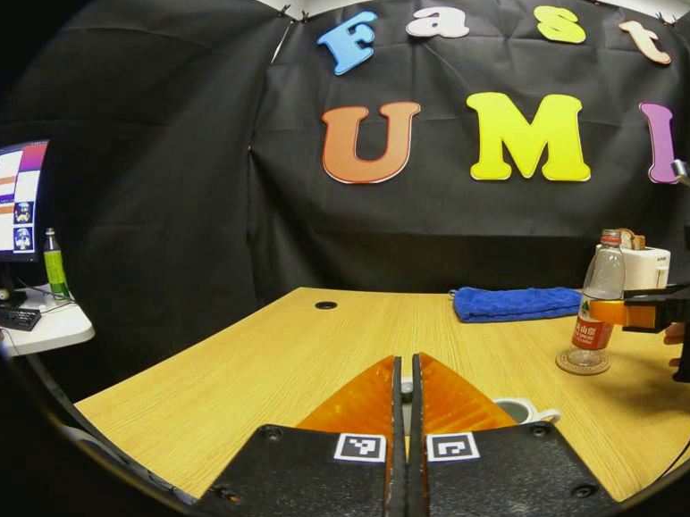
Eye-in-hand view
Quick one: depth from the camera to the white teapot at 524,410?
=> 15.6 centimetres
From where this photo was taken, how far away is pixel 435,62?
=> 66.4 centimetres
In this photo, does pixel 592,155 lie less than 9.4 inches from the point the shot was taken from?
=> no
